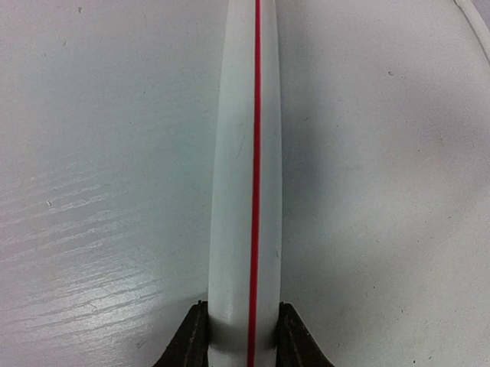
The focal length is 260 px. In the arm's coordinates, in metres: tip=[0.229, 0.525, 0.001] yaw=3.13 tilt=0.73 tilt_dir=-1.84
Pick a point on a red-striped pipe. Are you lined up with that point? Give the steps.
Red-striped pipe: pixel (247, 193)
Where the gripper would land if lowered straight down: (245, 315)
Offset right in the image ~ 0.000 m
Offset up in the image ~ 0.048 m
Image right, in the arm's axes = (cos(yaw), sin(yaw)) = (cos(3.13), sin(3.13)) = (-1.000, 0.012)
Image up, in the arm's axes = (-sin(yaw), cos(yaw)) = (-0.012, -1.000)
Move = offset right * image right + offset up * image up = 0.000 * (-1.000, 0.012) + 0.048 * (-0.012, -1.000) = (-0.001, -0.048) m
New position = tip + move = (0.229, 0.525) + (-0.001, -0.048) = (0.228, 0.477) m
Distance to move = sqrt((-0.001)**2 + (-0.048)**2) = 0.048 m
Lined up (within 0.02 m)? 0.048 >= 0.02, so no
